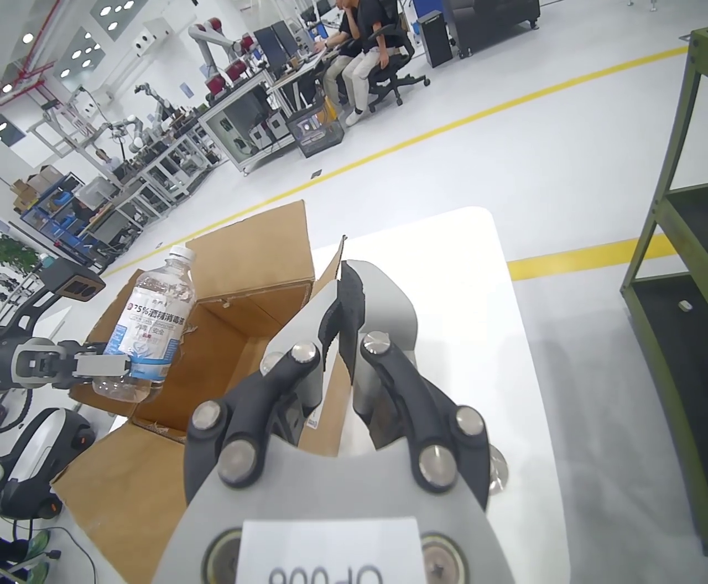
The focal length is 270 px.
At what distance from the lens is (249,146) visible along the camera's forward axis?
11.090 ft

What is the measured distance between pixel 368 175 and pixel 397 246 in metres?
1.688

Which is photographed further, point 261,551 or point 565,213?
point 565,213

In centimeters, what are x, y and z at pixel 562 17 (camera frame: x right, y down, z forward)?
(209.3, -253.0, 217.8)

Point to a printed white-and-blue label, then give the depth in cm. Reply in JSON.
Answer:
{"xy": [141, 334], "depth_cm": 27.9}

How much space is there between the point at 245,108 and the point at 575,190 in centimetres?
354.7

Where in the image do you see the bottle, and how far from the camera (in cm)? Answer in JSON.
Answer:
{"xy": [169, 283], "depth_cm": 29.9}

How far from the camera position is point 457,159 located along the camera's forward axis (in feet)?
5.497

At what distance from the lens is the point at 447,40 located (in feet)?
8.488

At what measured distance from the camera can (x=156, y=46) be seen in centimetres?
430.6

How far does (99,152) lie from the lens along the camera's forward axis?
4395 millimetres

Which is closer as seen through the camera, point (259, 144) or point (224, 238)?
point (224, 238)

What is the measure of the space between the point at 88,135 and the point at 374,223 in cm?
568.2

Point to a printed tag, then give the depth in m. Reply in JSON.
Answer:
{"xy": [330, 552], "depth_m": 0.044}

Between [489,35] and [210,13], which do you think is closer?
[489,35]

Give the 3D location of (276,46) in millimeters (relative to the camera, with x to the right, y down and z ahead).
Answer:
(-670, -2353, 2517)

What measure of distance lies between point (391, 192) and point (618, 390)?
4.985 ft

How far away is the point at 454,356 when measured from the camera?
0.383 metres

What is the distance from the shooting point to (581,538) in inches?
22.08

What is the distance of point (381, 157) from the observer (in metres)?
2.158
